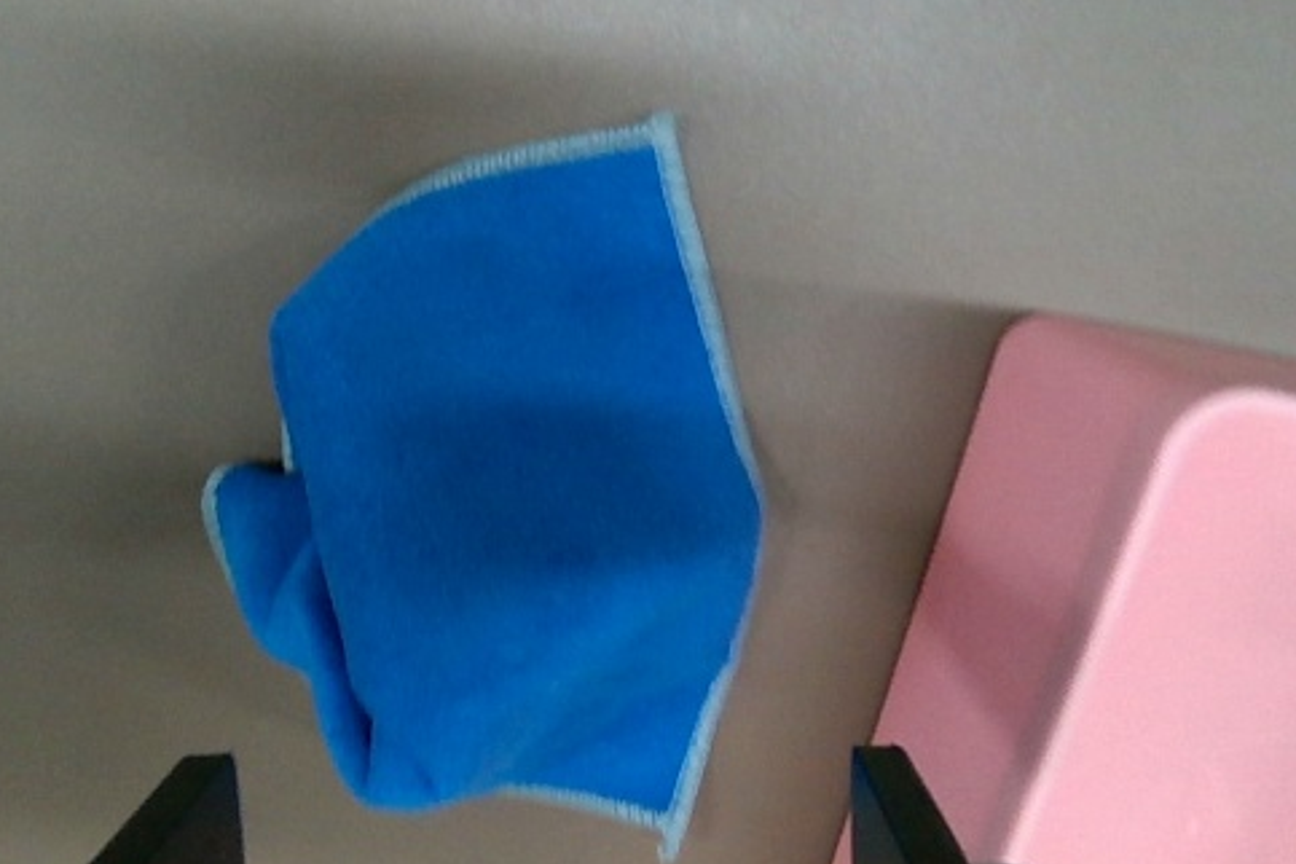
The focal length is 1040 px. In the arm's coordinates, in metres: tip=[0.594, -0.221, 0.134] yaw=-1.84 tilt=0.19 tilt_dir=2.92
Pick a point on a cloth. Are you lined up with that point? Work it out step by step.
Cloth: at (519, 546)
Where the gripper would land: (568, 492)
Gap right in the picture ≈ -0.012 m
Gap up in the picture ≈ -0.009 m
Picture right, in the arm's axes = (cos(yaw), sin(yaw)) = (cos(-1.84), sin(-1.84)) = (-0.266, -0.964)
Picture up, in the arm's axes = (-sin(yaw), cos(yaw)) = (0.964, -0.266)
Move = gap right × picture right + gap up × picture up = -0.012 × (-0.266, -0.964) + (-0.009) × (0.964, -0.266) = (-0.005, 0.014) m
New position = tip + move = (0.594, -0.221) + (-0.005, 0.014) = (0.589, -0.207) m
Length of the move = √((-0.005)² + 0.014²) = 0.015 m
Lined up (within 0.02 m)? 0.015 < 0.02, so yes
